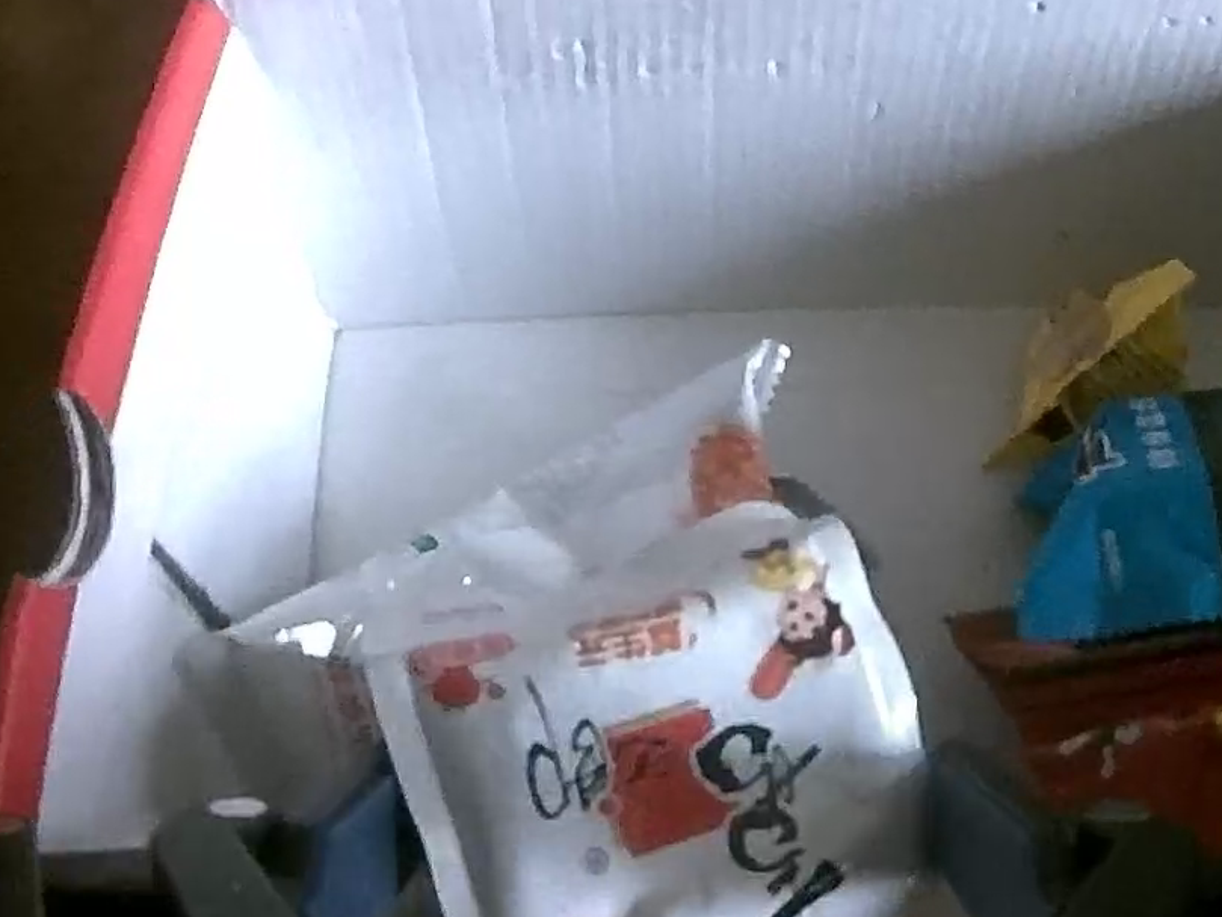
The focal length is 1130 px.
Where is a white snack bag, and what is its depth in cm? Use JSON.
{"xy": [656, 772], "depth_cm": 13.5}
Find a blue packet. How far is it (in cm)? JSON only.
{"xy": [1184, 506], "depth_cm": 17.8}
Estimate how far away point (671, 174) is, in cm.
23.6
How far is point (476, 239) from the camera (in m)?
0.249
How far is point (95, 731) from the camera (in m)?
0.134
